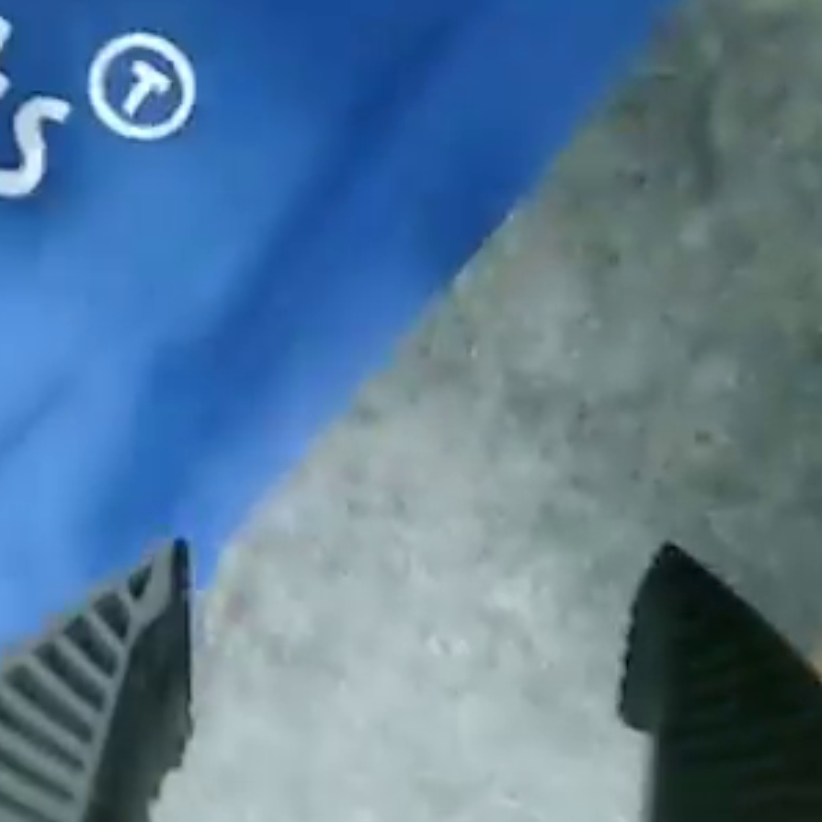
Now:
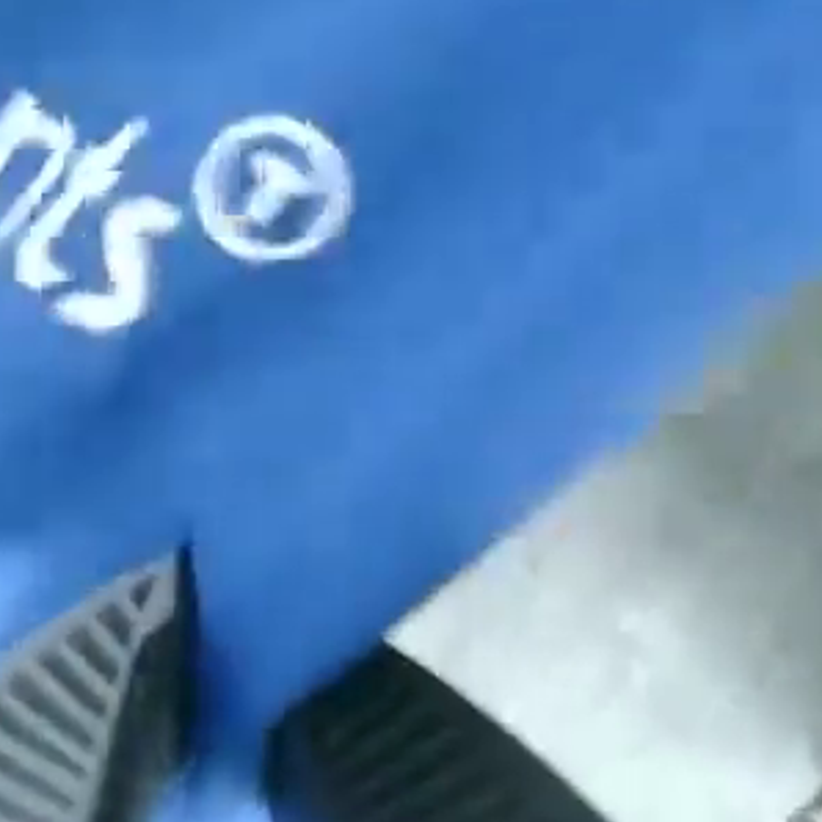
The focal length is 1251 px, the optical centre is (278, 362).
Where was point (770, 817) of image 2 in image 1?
out of view
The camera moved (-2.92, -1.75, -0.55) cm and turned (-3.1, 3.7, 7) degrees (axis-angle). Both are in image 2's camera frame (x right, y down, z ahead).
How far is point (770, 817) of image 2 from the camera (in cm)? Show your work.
In image 1: out of view, so can't triangulate
Estimated depth ~ 22.9 cm
